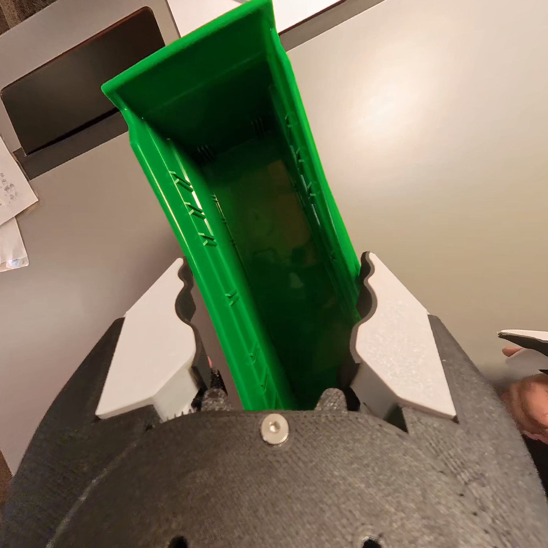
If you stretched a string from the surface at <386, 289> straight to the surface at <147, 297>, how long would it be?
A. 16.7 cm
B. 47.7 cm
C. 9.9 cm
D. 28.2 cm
C
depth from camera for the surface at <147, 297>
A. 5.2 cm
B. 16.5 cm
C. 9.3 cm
C
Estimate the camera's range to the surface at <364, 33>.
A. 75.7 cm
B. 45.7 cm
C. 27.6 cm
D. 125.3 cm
C
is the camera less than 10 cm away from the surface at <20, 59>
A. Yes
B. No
B
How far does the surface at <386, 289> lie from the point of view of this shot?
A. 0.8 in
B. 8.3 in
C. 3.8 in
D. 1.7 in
C
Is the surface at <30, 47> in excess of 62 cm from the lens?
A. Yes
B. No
B
